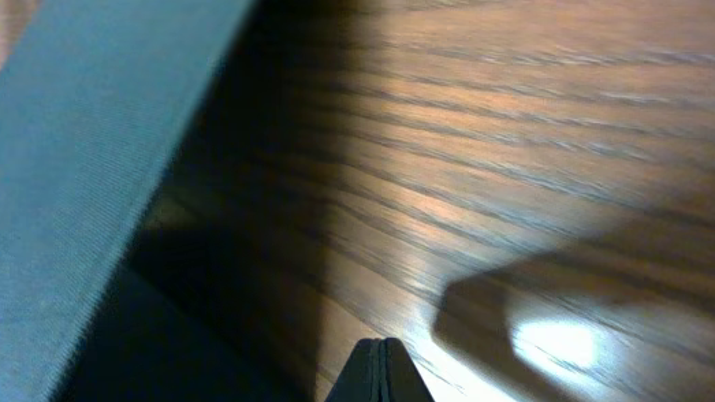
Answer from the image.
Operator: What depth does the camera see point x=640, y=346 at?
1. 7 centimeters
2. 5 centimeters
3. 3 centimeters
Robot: 1. 7 centimeters
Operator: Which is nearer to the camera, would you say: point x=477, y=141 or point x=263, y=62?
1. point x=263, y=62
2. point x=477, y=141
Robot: 2. point x=477, y=141
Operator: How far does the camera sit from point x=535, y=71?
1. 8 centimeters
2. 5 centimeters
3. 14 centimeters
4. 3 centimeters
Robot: 1. 8 centimeters
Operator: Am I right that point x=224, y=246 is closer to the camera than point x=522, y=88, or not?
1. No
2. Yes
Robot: 1. No
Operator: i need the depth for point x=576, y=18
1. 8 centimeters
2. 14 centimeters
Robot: 1. 8 centimeters
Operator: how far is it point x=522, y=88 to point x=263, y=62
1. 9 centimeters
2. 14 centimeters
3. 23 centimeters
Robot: 1. 9 centimeters
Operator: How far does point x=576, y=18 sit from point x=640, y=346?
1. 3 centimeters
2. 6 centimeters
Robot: 2. 6 centimeters
